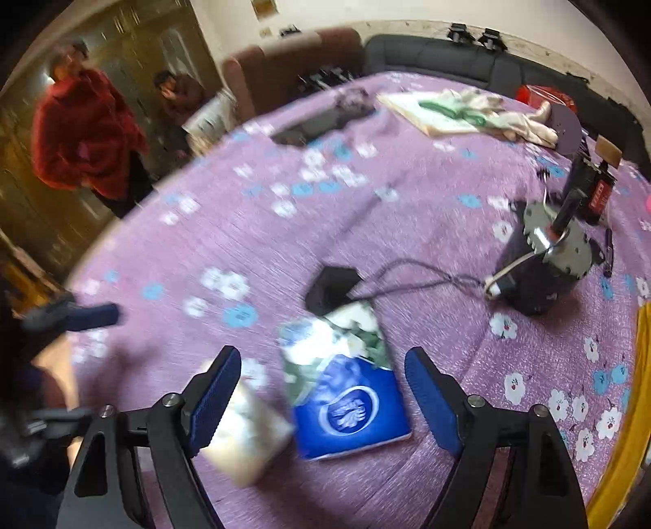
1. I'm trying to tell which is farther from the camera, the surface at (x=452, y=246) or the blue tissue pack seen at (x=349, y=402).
the surface at (x=452, y=246)
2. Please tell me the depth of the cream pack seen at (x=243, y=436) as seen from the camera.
4.2 in
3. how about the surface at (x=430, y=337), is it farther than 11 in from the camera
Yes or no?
no
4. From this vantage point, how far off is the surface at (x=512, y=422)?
2.2 in
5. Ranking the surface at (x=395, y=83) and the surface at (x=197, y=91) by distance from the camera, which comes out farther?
the surface at (x=197, y=91)
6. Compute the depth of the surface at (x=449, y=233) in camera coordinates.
6.7 in
